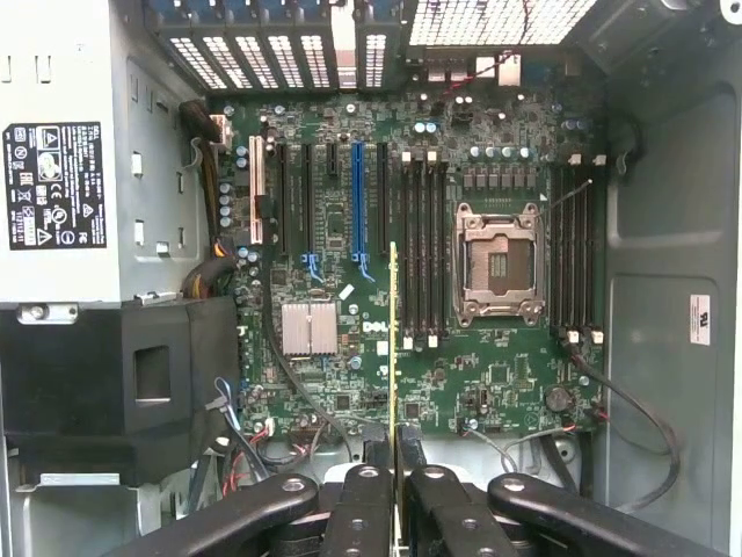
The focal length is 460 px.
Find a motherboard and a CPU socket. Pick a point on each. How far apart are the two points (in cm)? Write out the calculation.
Motherboard: pixel (480, 179), depth ≈ 37.1 cm
CPU socket: pixel (499, 269), depth ≈ 38.1 cm
Offset in the image plane ≈ 7.5 cm
Depth offset = 38.1 - 37.1 = 1.0 cm
Distance = √(offset in the image plane² + depth offset²) = √(7.5² + 1.0²) = 7.6 cm
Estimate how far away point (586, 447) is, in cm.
40.5
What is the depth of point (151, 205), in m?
0.275
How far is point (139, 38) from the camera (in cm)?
26.0
